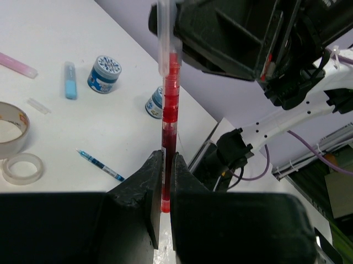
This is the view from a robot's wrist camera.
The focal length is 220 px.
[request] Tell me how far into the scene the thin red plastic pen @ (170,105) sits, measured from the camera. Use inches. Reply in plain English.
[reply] The thin red plastic pen @ (170,105) appears at a camera distance of 4.9 in.
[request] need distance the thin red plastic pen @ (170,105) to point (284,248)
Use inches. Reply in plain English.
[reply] The straight-line distance between the thin red plastic pen @ (170,105) and point (284,248) is 4.0 in.
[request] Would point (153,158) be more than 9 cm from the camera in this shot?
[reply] Yes.
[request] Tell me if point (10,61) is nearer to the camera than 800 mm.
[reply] Yes.
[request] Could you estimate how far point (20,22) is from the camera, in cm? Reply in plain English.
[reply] Looking through the camera, point (20,22) is about 53.1 cm away.
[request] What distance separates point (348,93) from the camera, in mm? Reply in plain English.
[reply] Measured from the camera, point (348,93) is 416 mm away.
